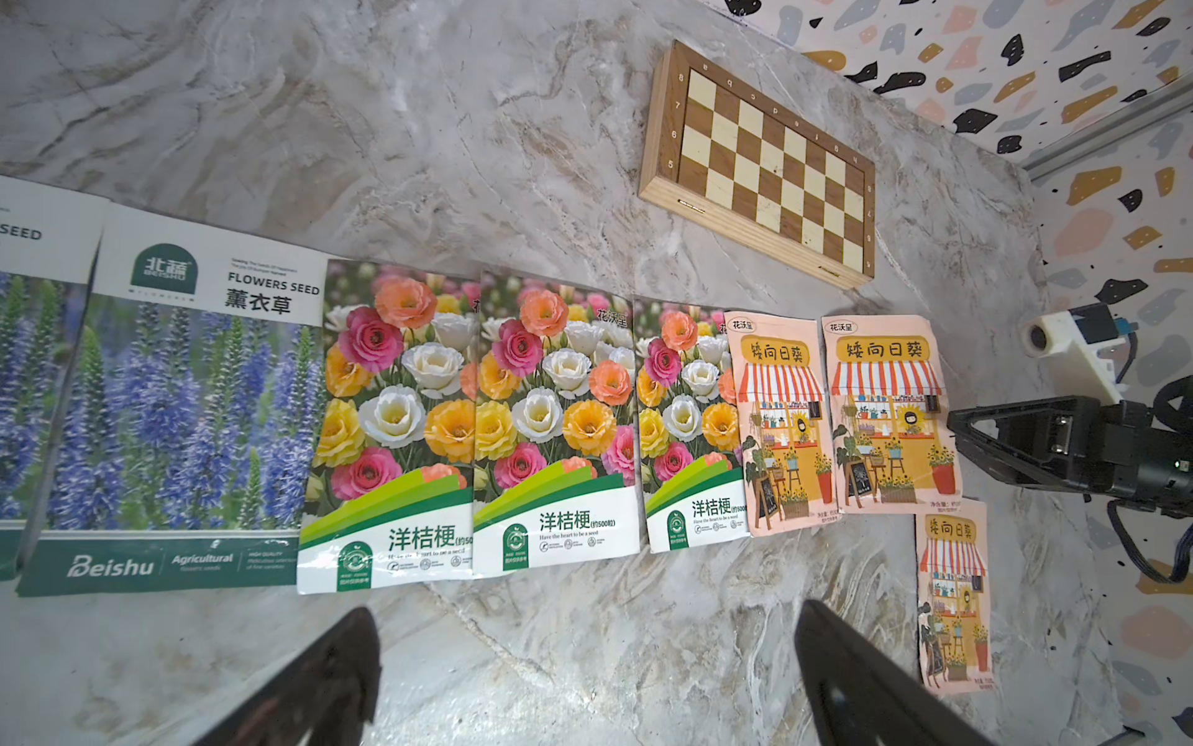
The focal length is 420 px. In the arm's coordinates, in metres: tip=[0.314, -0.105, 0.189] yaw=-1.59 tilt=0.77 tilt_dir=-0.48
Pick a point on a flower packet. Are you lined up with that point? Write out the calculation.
Flower packet: at (387, 526)
Spot straight below the gripper: (475, 537)
Gap right in the picture ≈ -0.048 m
Gap up in the picture ≈ 0.008 m
Picture right, in the arm's axes = (cos(yaw), sin(yaw)) = (cos(-1.59), sin(-1.59)) = (-0.019, -1.000)
Picture up, in the arm's axes = (-sin(yaw), cos(yaw)) = (1.000, -0.019)
Move = gap right * picture right + gap up * picture up = -0.048 * (-0.019, -1.000) + 0.008 * (1.000, -0.019) = (0.009, 0.048) m
New position = tip + move = (0.314, -0.105) + (0.009, 0.048) = (0.323, -0.057) m
Length of the move = sqrt(0.009^2 + 0.048^2) = 0.049 m
Lined up (within 0.02 m)? 0.049 >= 0.02, so no
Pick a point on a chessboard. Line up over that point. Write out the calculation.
Chessboard: at (743, 169)
Spot straight below the gripper: (475, 537)
Gap right in the picture ≈ 0.198 m
Gap up in the picture ≈ 0.268 m
Picture right, in the arm's axes = (cos(yaw), sin(yaw)) = (cos(-1.59), sin(-1.59)) = (-0.019, -1.000)
Picture up, in the arm's axes = (-sin(yaw), cos(yaw)) = (1.000, -0.019)
Move = gap right * picture right + gap up * picture up = 0.198 * (-0.019, -1.000) + 0.268 * (1.000, -0.019) = (0.264, -0.203) m
New position = tip + move = (0.314, -0.105) + (0.264, -0.203) = (0.578, -0.308) m
Length of the move = sqrt(0.264^2 + (-0.203)^2) = 0.333 m
Lined up before the move (within 0.02 m)? 0.333 >= 0.02, so no
